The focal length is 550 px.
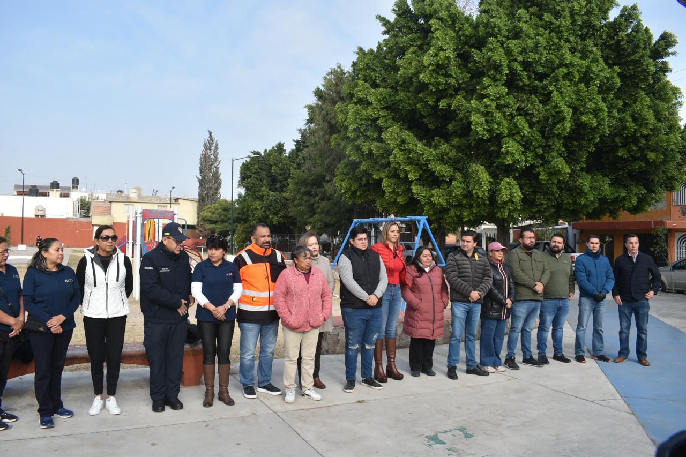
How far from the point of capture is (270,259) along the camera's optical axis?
597cm

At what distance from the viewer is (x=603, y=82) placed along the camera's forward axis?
56.7 feet

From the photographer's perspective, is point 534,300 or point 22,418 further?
point 534,300

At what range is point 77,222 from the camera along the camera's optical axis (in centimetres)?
6128

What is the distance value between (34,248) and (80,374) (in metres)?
50.0

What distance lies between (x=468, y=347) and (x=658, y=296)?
43.9 feet

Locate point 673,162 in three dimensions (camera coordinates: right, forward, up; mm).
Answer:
(10756, 17953, 2146)

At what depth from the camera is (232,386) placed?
6.25 metres

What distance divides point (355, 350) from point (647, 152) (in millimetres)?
15393

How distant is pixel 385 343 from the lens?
7.23 m

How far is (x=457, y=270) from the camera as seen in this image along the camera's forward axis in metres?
6.86

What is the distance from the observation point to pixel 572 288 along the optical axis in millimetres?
8031

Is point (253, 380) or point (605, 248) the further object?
point (605, 248)

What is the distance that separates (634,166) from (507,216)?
14.7 ft

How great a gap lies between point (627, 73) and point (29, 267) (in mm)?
18728

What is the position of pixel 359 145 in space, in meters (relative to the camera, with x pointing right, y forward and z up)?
(0.62, 20.38, 3.07)

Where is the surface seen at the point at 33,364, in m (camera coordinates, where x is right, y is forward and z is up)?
(-3.06, 5.45, -1.35)

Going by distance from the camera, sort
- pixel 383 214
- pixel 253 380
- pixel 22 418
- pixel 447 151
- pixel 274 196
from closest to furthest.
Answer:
pixel 22 418, pixel 253 380, pixel 447 151, pixel 383 214, pixel 274 196

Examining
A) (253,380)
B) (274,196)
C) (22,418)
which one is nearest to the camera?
(22,418)

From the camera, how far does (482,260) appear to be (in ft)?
22.6

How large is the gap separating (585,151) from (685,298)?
5276 mm

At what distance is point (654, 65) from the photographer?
59.1ft
